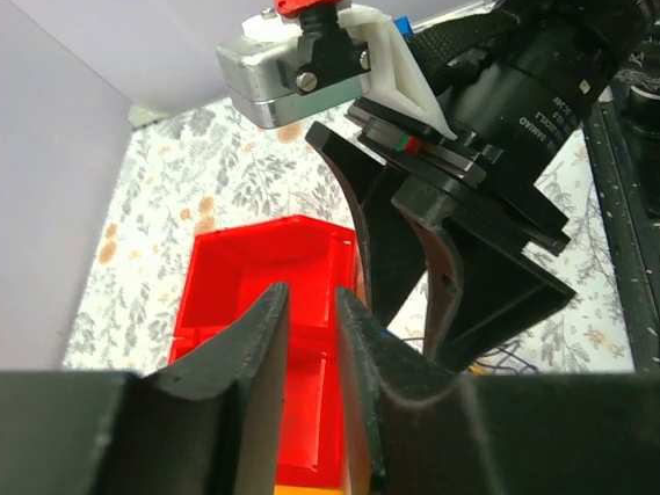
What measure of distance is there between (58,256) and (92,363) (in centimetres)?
18.1

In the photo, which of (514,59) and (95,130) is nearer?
(514,59)

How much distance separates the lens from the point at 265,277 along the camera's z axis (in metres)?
0.54

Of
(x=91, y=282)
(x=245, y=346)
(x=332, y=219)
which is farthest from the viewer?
(x=91, y=282)

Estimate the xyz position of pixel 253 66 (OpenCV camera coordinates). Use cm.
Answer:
(-2.2, -5.2, 12.8)

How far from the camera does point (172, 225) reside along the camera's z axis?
66.7 centimetres

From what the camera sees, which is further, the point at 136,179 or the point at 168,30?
the point at 136,179

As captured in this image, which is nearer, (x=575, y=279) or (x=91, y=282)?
(x=575, y=279)

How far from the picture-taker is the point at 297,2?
0.12 metres

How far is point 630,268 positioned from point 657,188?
0.07m

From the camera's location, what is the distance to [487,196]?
16.9 centimetres

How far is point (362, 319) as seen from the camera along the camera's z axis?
4.34 inches

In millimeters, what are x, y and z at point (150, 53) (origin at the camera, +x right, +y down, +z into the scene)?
(-298, -321, 735)

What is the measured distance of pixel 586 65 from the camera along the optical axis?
0.17 metres

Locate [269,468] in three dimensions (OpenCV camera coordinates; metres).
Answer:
(-0.015, 0.055, 0.114)

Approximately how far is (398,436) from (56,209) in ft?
2.54

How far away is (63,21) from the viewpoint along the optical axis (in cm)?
69.6

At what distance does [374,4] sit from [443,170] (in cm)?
56.4

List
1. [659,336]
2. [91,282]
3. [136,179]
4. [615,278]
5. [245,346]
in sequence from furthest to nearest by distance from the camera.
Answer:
[136,179]
[91,282]
[615,278]
[659,336]
[245,346]

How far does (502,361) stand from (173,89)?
2.328 feet

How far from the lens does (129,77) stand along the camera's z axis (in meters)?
0.80

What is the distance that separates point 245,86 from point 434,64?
2.67 inches

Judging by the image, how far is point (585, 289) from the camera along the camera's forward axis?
15.14 inches
